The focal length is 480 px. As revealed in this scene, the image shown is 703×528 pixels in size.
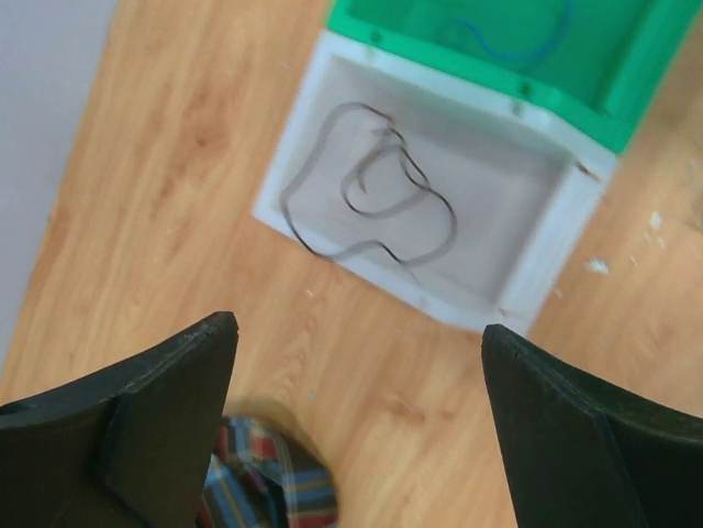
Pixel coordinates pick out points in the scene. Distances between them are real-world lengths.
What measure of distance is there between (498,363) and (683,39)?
26.3 cm

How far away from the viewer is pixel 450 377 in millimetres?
336

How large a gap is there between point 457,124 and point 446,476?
9.86 inches

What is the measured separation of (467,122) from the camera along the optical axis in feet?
1.019

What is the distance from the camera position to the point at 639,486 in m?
0.063

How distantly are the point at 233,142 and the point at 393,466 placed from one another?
0.959 feet

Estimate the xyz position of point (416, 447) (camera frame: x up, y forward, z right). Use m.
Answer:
(-0.136, 0.349, 0.049)

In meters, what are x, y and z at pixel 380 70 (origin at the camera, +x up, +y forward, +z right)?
(0.109, 0.268, 0.017)

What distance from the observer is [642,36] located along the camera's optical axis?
24.1cm

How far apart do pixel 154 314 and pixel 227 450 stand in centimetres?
15.1

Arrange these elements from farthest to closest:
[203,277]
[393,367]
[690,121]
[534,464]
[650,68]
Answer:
[203,277]
[393,367]
[690,121]
[650,68]
[534,464]

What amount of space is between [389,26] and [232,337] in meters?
0.254

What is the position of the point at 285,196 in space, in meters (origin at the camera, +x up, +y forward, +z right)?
(0.043, 0.304, -0.042)

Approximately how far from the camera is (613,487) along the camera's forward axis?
0.070m

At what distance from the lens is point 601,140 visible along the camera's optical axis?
25.0 centimetres

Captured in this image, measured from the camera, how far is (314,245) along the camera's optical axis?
0.287 m

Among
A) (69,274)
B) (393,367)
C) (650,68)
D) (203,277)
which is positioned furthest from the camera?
(69,274)

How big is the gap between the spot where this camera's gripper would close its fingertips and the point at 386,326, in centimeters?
20.9

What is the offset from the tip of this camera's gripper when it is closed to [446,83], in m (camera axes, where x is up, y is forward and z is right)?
(0.116, 0.103, 0.049)

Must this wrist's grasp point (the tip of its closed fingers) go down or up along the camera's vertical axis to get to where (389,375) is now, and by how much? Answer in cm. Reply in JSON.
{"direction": "down", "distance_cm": 6.4}

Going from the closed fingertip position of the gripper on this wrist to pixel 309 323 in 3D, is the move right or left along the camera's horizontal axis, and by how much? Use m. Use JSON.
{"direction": "left", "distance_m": 0.036}

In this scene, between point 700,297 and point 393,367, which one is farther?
point 393,367

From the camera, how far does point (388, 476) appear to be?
0.360 metres

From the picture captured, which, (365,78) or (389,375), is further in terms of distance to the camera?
(389,375)

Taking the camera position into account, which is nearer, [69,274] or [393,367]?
[393,367]

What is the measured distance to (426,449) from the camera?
0.346m
